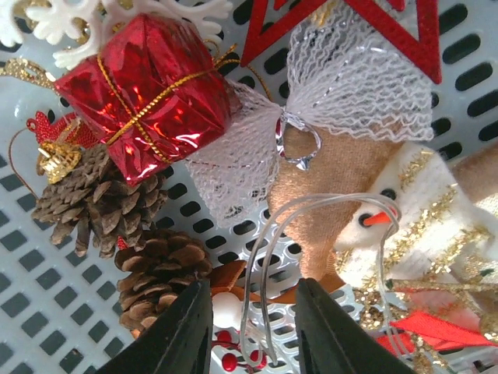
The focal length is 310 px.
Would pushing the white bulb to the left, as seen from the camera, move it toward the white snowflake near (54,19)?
yes

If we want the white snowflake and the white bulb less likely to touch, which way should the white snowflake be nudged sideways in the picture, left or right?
left

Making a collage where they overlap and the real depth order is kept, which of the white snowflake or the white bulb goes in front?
the white snowflake

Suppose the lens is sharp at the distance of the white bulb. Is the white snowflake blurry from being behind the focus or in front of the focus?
in front of the focus

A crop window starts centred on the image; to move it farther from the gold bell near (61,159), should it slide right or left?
right

